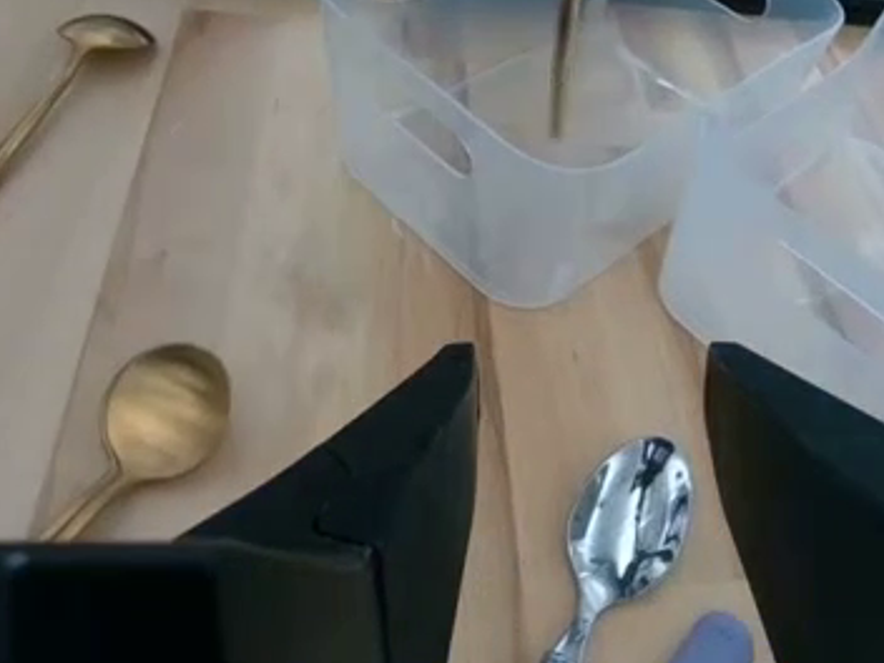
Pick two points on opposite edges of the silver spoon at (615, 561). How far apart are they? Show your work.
Actual size ≈ 3.1 cm
Edge pixels: (567, 552), (669, 571)
Size in the image = √((669 - 567)² + (571 - 552)²) = 104 px
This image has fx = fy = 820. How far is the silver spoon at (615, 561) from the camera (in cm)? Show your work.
Distance = focal length · actual size / size in the image = 820 · 3.1 / 104 = 24.4 cm
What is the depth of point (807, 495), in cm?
7.8
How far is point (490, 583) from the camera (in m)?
0.24
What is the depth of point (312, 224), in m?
0.32
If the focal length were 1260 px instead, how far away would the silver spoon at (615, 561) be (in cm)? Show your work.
Distance = focal length · actual size / size in the image = 1260 · 3.1 / 104 = 37.6 cm
